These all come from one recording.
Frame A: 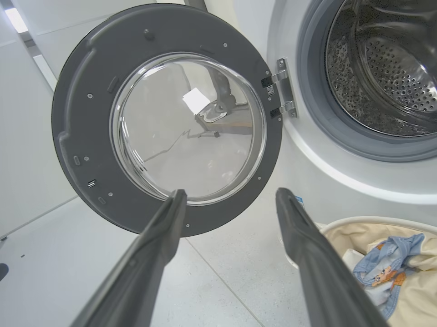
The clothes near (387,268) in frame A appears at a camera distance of 35 centimeters.
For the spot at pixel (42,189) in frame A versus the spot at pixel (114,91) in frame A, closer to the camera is the spot at pixel (114,91) in frame A.
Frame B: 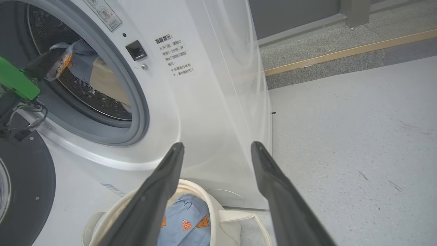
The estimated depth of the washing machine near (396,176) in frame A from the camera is 43 centimeters.
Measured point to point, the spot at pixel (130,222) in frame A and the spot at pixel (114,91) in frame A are 25 centimeters apart.
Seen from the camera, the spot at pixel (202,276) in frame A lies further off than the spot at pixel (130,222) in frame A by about 30 centimeters.
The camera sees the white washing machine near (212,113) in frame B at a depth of 25 centimeters.
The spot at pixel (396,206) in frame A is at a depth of 43 centimeters.
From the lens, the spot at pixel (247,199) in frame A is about 57 centimeters away.
